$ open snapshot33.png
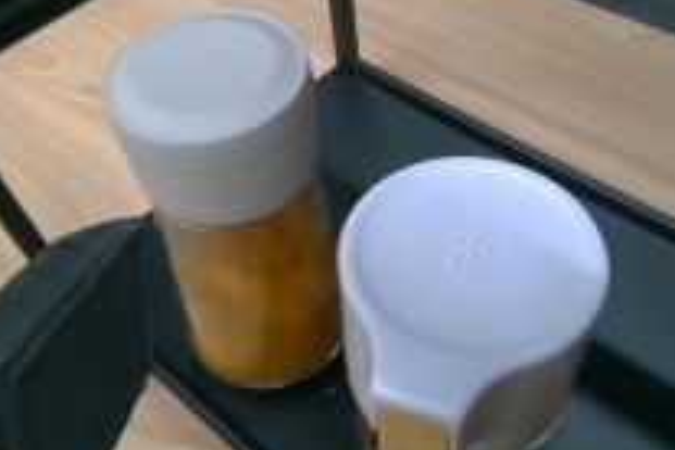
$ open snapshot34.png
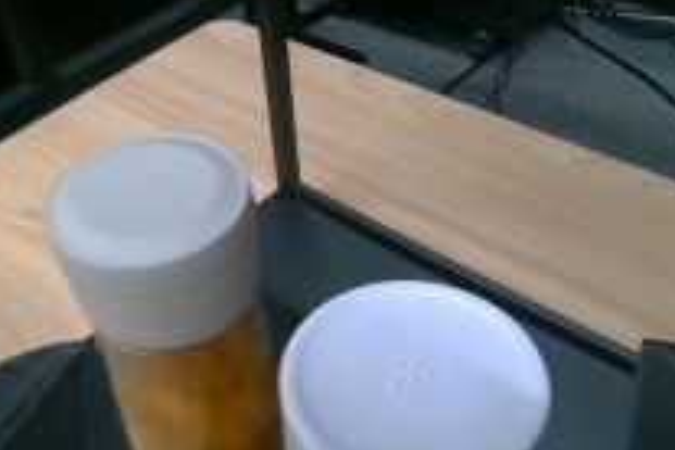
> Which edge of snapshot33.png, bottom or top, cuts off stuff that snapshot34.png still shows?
top
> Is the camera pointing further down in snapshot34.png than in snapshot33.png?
no
